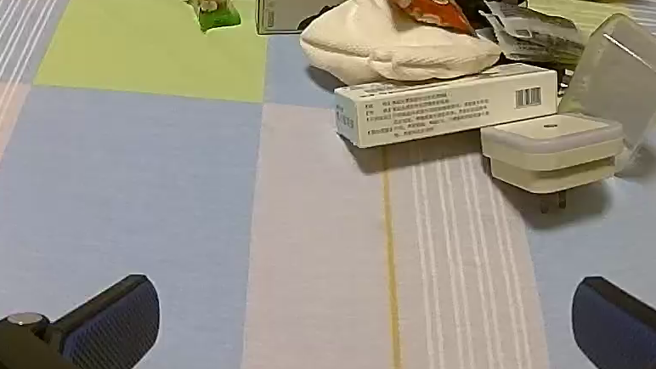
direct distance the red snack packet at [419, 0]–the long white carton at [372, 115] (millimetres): 79
